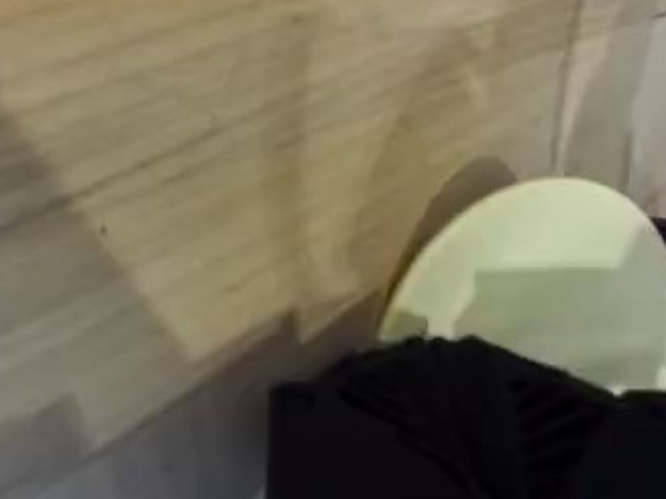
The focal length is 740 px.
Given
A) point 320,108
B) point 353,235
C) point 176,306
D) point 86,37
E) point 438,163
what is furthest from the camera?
point 438,163

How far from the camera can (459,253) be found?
20.2cm

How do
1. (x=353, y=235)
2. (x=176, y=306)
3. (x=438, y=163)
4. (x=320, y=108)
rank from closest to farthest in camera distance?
1. (x=176, y=306)
2. (x=320, y=108)
3. (x=353, y=235)
4. (x=438, y=163)

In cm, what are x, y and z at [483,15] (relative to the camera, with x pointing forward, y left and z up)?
(21.4, -4.1, 6.4)

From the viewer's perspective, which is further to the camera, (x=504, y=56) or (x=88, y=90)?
(x=504, y=56)

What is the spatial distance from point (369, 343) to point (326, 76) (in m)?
0.07

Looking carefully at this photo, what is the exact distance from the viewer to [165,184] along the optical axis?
0.13 m

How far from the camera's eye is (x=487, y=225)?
204mm

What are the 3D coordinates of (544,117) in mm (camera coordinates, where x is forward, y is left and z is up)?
(267, -71, 45)

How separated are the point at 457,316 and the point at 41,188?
126mm

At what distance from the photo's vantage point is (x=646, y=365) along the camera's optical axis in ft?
0.74

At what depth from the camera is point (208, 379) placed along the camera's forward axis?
14.9 centimetres

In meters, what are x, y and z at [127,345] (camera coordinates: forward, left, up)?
(0.129, 0.037, -0.017)

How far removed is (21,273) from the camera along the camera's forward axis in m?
0.11

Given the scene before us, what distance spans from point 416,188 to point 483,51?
0.05 m

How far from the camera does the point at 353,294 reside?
0.19 meters

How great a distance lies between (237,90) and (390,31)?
0.05 meters

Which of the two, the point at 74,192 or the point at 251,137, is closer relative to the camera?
the point at 74,192

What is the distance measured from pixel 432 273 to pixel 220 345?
0.07 m

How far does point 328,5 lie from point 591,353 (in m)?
0.13

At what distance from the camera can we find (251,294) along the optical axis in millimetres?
155

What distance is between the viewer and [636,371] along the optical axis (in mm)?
227

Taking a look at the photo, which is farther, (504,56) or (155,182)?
(504,56)
